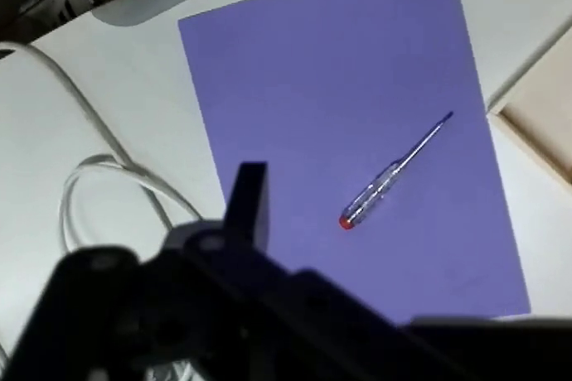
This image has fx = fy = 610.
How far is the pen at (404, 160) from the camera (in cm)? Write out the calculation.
Actual size ≈ 14.4 cm
Endpoints: (341, 227), (452, 112)
Size in pixels = √((452 - 341)² + (227 - 112)²) = 160 px
Depth = focal length · actual size / size in pixels = 610 · 14.4 / 160 = 54.9 cm
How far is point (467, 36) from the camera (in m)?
0.509
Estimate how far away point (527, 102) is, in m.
0.502
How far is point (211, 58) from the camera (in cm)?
57.4
